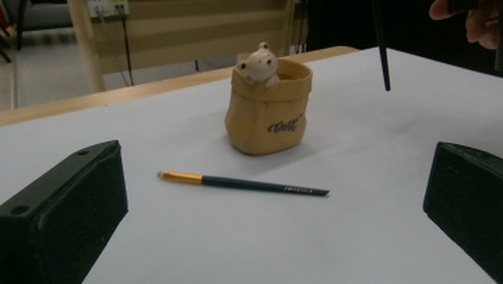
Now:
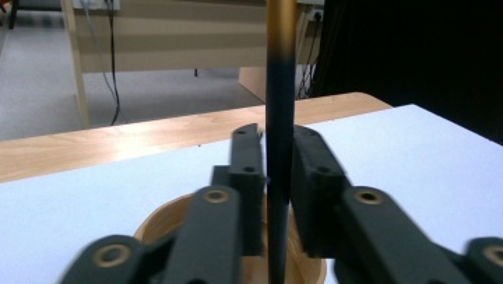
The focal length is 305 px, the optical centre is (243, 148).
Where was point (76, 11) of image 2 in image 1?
[93, 20]
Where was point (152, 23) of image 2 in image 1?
[158, 22]
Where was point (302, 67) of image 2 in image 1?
[295, 47]
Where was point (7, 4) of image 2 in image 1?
[9, 28]
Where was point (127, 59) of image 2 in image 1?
[140, 57]
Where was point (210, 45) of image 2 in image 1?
[210, 36]
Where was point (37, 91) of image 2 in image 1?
[57, 100]
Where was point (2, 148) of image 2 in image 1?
[112, 94]
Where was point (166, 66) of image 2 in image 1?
[174, 60]
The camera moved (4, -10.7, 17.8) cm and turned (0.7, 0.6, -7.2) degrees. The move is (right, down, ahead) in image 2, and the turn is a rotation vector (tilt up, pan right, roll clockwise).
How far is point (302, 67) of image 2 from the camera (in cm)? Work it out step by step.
In image 1: (295, 47)
Lens distortion: small
With the camera's turn undone = (295, 47) rotated by (-0.7, -0.6, 7.2) degrees = (303, 58)
Shift in y = 58 − 67 = -9 px, too small to triangulate
Depth ≈ 182.0 cm
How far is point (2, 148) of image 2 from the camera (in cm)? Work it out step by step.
In image 1: (112, 94)
Lens distortion: small
With the camera's turn undone = (112, 94) rotated by (-0.7, -0.6, 7.2) degrees = (116, 81)
Shift in x = 116 − 2 = 114 px
Pixels from centre = 116 − 243 = -127 px
Depth = (focal length × move right − pixels from centre × move ahead) / shift = (305 × 4 − (-127) × 17.8) / 114 = (1220 − (-2260.6)) / 114 = 3480.6 / 114 = 30.5 cm
